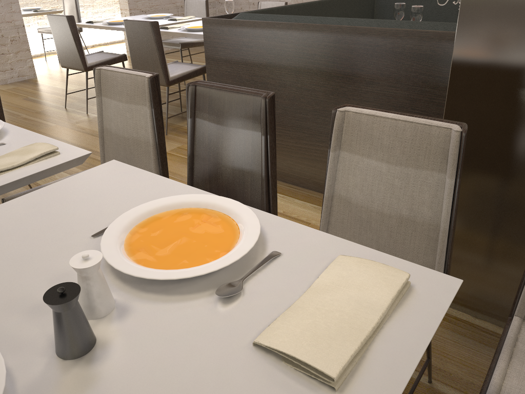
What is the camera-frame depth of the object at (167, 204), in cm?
93.8
